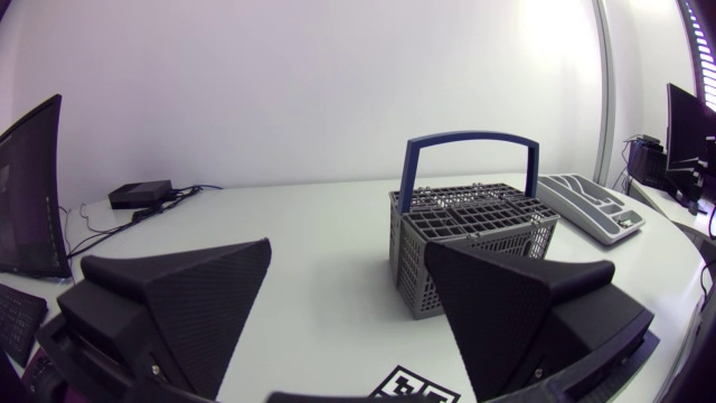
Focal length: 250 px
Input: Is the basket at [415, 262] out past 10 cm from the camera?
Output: yes
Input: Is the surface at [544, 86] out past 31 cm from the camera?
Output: yes
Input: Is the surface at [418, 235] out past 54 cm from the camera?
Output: no
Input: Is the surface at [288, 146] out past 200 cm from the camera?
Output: no
